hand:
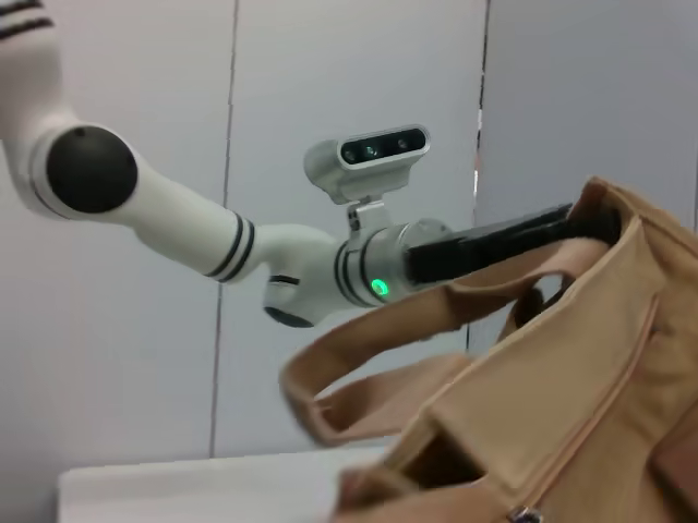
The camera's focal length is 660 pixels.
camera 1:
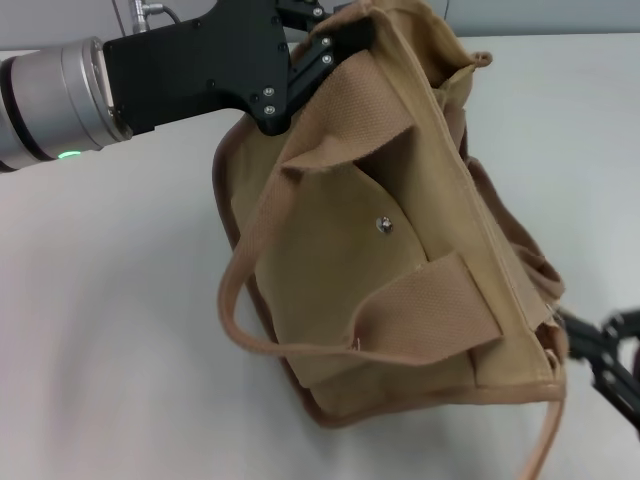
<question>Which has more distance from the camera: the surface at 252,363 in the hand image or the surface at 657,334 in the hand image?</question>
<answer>the surface at 252,363 in the hand image</answer>
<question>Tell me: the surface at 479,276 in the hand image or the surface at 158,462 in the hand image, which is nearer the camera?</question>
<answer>the surface at 479,276 in the hand image</answer>
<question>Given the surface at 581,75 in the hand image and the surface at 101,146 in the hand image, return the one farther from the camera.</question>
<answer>the surface at 581,75 in the hand image</answer>
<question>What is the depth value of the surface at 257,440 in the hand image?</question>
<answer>0.927 m</answer>
